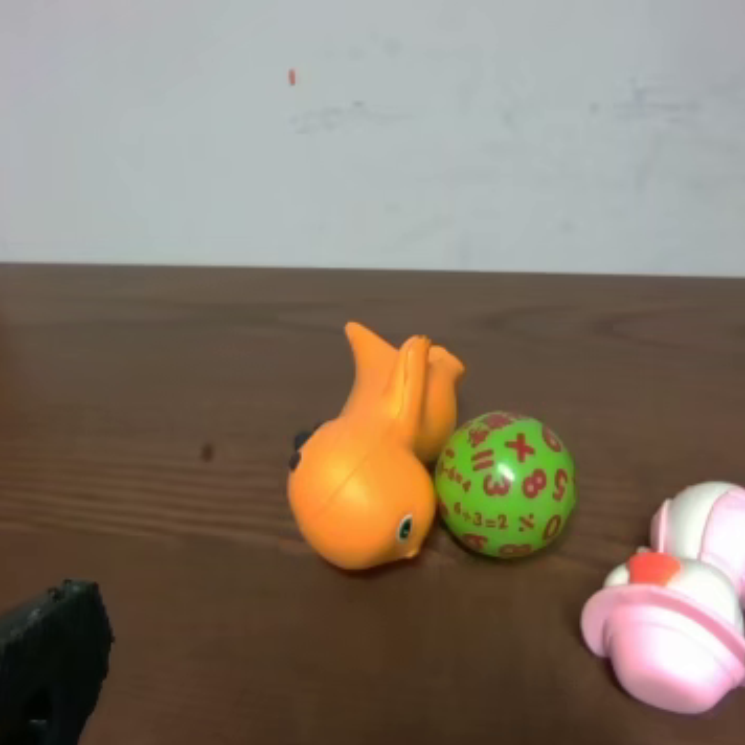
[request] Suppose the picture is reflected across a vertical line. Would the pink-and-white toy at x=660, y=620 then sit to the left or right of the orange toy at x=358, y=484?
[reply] left
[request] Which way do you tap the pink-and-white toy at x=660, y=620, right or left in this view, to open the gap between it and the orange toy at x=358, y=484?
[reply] right
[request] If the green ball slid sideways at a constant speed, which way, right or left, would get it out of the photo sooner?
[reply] right
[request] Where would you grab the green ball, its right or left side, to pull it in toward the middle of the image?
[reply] left
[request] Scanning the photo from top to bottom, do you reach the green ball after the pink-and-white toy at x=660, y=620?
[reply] no
